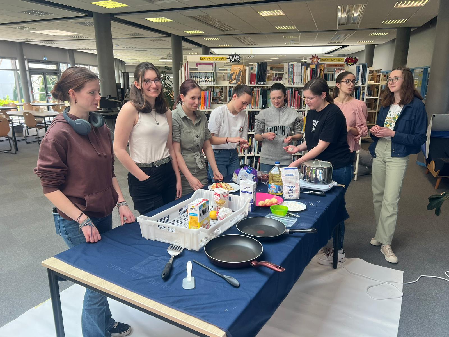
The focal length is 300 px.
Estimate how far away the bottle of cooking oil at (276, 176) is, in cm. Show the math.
Opposite edges: (275, 162), (275, 195)
True span ≈ 23.5 cm
Apparent span = 195 - 162 = 33 px
Depth = focal length * true span / apparent span = 300 * 23.5 / 33 = 213.6 cm
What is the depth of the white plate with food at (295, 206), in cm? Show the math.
Opposite edges: (281, 204), (305, 204)
True span ≈ 15.0 cm
Apparent span = 305 - 281 = 24 px
Depth = focal length * true span / apparent span = 300 * 15.0 / 24 = 187.5 cm
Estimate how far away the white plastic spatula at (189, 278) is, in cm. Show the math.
Opposite edges: (188, 261), (188, 289)
True span ≈ 10.6 cm
Apparent span = 289 - 261 = 28 px
Depth = focal length * true span / apparent span = 300 * 10.6 / 28 = 113.6 cm
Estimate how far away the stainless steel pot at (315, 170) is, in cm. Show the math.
Opposite edges: (300, 169), (332, 169)
True span ≈ 23.5 cm
Apparent span = 332 - 300 = 32 px
Depth = focal length * true span / apparent span = 300 * 23.5 / 32 = 220.3 cm
